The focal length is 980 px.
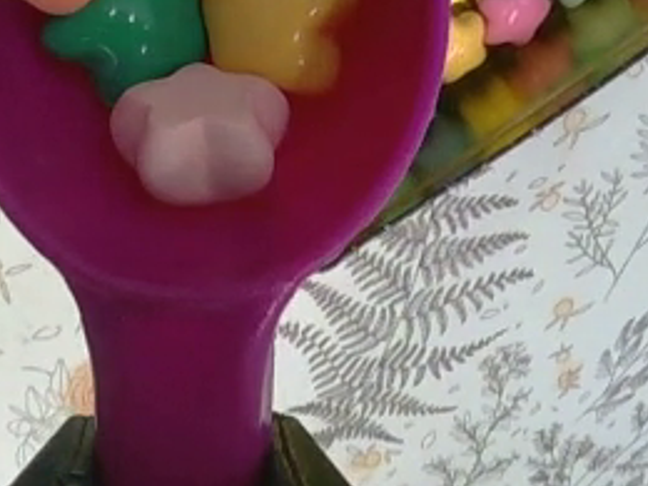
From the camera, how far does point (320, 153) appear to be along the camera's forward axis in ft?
0.38

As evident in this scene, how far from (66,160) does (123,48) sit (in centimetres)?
1.5

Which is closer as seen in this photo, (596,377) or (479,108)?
(479,108)

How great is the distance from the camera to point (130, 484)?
11.8cm

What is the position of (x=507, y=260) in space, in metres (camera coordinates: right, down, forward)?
(0.072, 0.007, 0.403)

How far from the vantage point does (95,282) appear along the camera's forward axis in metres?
0.11

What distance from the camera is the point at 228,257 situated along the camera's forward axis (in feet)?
0.37

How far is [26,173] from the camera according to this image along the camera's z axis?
0.11 metres

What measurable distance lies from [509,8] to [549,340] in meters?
0.17

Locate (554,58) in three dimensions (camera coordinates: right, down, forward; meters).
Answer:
(0.071, -0.058, 0.325)

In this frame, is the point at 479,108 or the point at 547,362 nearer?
the point at 479,108

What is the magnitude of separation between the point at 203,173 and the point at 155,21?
0.02 meters

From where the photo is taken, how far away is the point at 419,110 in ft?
0.37

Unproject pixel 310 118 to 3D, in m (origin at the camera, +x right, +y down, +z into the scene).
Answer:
(-0.002, -0.015, 0.118)

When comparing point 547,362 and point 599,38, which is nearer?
point 599,38

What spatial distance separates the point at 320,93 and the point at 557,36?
0.758 ft

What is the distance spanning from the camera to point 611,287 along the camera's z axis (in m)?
0.43

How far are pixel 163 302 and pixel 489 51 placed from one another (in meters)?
0.25

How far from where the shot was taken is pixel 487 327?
419 mm

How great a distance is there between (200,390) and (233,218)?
21mm

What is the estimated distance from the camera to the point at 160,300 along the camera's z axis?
0.365ft

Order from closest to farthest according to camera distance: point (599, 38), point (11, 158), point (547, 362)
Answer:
point (11, 158) → point (599, 38) → point (547, 362)

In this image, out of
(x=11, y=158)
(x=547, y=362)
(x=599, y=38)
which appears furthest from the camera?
(x=547, y=362)
